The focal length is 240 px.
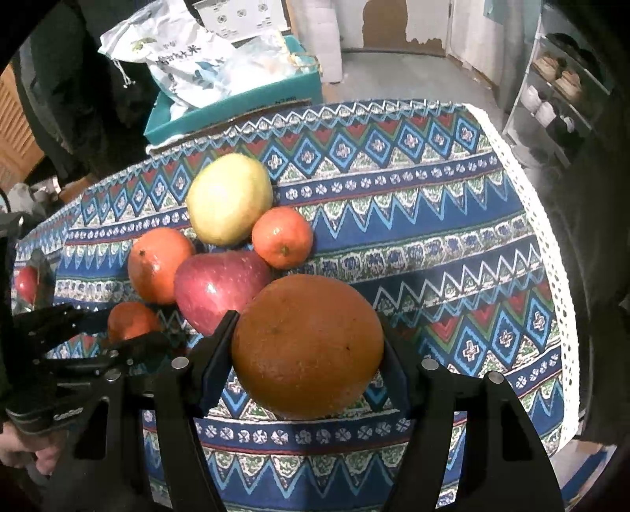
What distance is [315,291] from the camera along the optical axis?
9.0cm

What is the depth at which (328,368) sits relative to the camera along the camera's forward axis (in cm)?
7.2

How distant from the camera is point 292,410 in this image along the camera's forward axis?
75 mm

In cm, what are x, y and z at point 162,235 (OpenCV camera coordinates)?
(-11.7, -1.6, 17.4)

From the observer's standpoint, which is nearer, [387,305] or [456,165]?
[387,305]

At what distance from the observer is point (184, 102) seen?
400mm

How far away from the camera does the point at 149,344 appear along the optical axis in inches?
5.44

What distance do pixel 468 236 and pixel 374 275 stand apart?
92 millimetres

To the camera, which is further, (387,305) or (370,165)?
(370,165)

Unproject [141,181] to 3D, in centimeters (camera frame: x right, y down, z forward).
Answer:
(-20.8, -9.3, 25.0)

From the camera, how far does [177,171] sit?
24.2 centimetres

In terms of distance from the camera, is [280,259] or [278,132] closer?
[280,259]

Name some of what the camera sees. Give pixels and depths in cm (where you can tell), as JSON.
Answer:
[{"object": "shoe shelf", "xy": [557, 92]}, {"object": "red apple", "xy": [221, 288], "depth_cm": 13.4}, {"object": "red fruit", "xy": [26, 284]}]

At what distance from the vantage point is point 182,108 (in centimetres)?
41.7

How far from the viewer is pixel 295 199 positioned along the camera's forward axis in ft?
0.732

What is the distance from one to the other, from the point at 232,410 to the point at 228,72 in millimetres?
525

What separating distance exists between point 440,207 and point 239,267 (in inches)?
6.89
